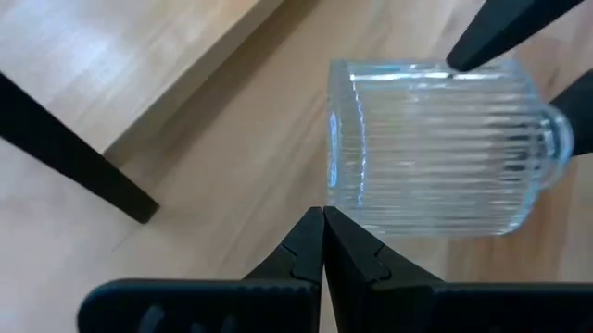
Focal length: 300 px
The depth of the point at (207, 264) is 0.123 meters.
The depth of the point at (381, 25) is 0.196 meters.
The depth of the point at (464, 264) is 0.125 meters.
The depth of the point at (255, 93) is 0.167 meters.
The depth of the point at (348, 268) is 0.072 meters.
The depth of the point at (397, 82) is 0.098 meters.
